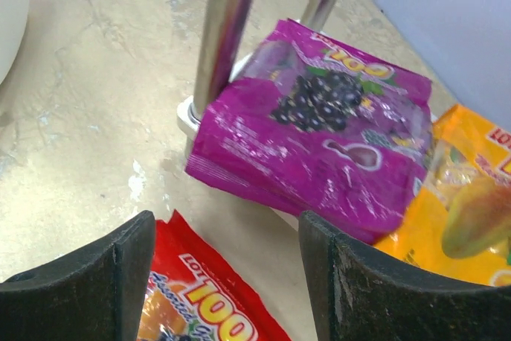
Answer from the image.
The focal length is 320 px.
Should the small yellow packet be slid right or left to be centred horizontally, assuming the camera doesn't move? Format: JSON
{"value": "left"}
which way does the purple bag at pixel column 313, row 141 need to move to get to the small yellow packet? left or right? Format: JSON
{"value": "right"}
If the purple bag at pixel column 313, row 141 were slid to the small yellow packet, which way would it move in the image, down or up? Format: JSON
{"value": "down"}
